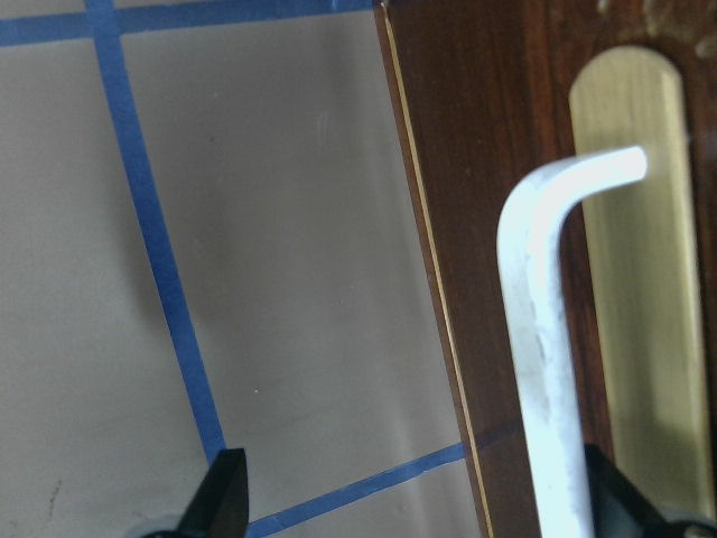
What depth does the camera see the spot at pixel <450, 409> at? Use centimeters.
28.6 cm
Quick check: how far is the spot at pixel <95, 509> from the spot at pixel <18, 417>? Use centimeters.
5.4 cm
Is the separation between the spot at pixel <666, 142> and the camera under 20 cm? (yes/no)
Yes
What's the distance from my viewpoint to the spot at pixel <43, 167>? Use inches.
8.2 in
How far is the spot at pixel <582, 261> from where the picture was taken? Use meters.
0.147 m
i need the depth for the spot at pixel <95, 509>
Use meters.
0.231 m
